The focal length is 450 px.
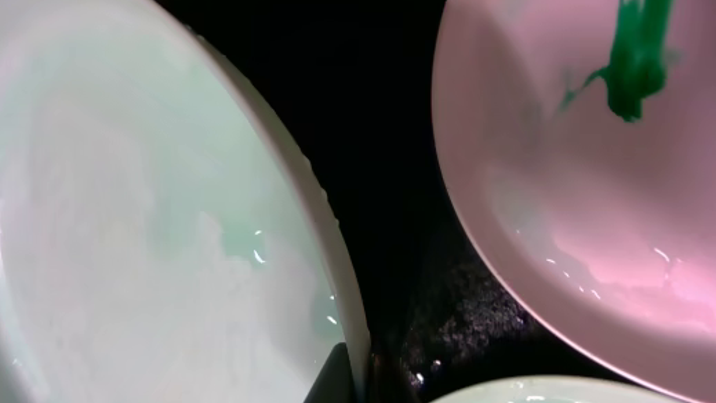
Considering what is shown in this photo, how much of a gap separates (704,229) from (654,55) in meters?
0.058

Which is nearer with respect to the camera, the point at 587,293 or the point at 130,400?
the point at 130,400

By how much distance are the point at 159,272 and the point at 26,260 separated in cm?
5.3

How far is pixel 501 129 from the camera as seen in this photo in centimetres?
16.0

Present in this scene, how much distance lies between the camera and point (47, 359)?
0.138 m

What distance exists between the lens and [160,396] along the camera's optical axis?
0.123 m

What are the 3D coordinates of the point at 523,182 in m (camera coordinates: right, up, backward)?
(0.059, 0.007, -0.160)

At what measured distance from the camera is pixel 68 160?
12.3 centimetres

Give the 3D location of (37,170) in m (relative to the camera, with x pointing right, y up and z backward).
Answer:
(-0.093, 0.009, -0.128)

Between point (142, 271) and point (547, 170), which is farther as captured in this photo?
point (547, 170)

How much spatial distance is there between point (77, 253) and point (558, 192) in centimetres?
15.5

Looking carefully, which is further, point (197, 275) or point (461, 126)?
point (461, 126)

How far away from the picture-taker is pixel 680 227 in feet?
0.478

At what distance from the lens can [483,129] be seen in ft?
0.524

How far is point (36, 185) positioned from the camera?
5.09 inches

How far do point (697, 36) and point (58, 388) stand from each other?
225 mm

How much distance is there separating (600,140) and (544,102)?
0.075ft

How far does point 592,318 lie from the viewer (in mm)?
148

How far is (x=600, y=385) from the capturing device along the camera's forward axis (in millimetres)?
142

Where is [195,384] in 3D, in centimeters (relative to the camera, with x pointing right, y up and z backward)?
(-4.4, -4.9, -11.8)

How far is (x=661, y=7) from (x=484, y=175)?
72mm
